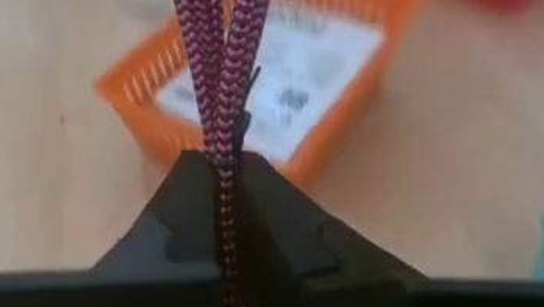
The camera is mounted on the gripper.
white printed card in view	YES
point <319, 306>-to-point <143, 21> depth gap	12 inches
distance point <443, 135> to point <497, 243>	3 inches
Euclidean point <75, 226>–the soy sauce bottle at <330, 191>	no soy sauce bottle in view
